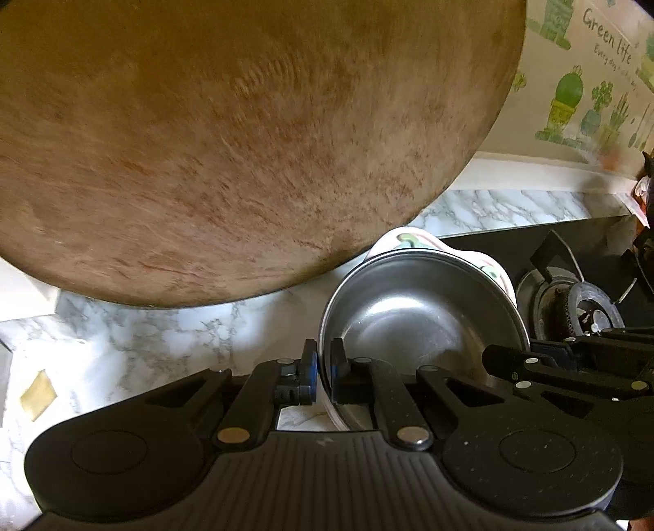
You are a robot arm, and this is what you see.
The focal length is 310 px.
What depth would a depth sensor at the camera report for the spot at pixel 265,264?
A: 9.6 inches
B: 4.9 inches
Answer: A
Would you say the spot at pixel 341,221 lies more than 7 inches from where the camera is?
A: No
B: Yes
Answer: B
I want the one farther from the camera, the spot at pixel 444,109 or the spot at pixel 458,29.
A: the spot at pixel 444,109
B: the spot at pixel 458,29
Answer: A
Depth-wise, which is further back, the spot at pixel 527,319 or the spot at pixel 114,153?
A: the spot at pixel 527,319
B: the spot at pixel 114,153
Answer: A
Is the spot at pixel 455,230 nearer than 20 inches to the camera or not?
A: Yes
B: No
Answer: A
